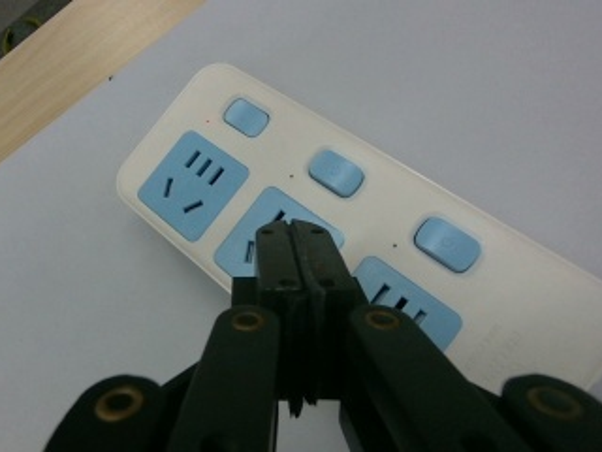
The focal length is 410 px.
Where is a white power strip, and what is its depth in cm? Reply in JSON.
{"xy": [239, 164], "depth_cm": 15.0}
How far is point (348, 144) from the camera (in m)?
0.142
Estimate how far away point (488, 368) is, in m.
0.114
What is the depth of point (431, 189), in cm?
13.1
